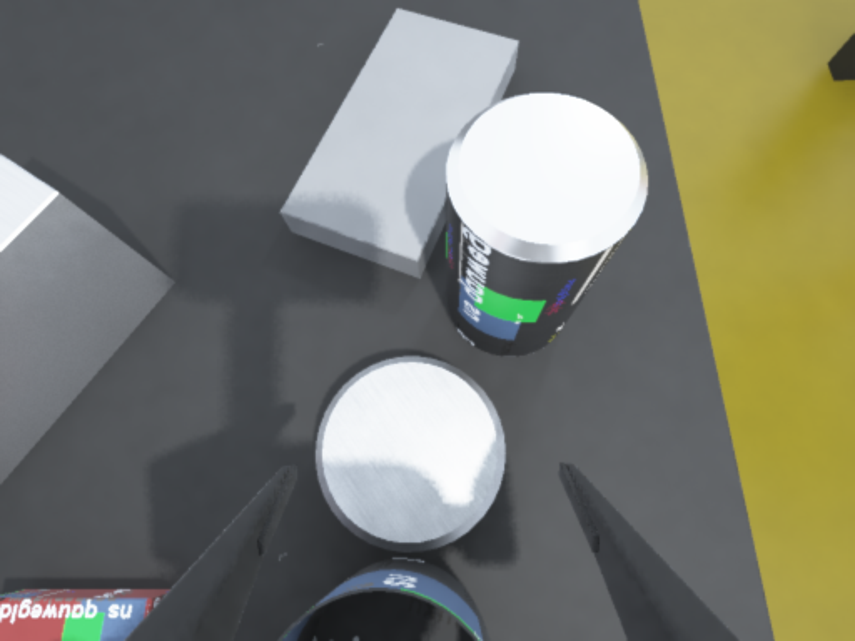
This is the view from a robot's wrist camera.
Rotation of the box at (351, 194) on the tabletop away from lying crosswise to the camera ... 68°
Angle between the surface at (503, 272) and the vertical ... 0°
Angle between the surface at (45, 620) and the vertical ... 90°
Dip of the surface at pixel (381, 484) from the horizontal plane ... 0°
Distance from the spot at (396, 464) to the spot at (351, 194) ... 14.8 cm
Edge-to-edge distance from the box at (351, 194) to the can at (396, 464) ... 5.4 cm
